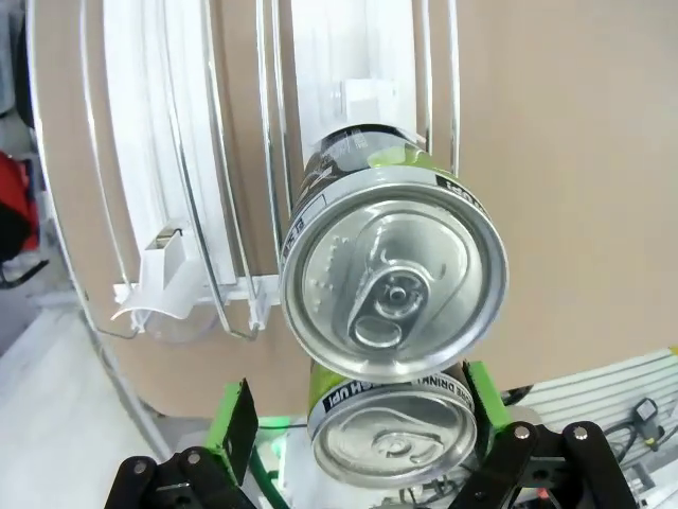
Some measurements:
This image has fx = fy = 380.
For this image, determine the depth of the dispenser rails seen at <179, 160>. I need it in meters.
Approx. 0.213 m.
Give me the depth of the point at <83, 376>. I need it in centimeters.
Approx. 126.2 cm.
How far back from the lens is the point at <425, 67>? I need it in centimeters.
Approx. 19.7 cm.
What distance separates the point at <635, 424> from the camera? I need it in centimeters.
Approx. 54.1 cm.
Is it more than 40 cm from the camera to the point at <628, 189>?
No.
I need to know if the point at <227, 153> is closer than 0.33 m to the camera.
Yes.
